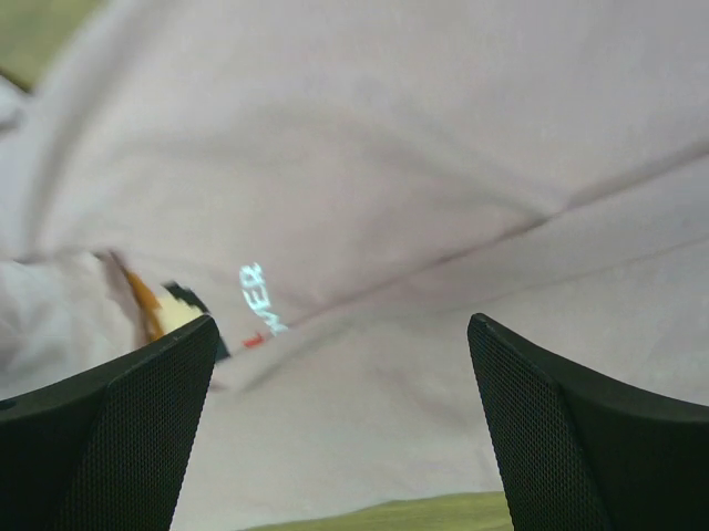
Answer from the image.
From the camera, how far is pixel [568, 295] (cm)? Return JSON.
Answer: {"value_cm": 20.4}
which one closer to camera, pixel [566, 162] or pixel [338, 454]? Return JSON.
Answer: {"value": "pixel [566, 162]"}
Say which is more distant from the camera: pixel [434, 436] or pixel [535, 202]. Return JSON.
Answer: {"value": "pixel [434, 436]"}
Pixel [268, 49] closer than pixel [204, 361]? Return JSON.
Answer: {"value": false}
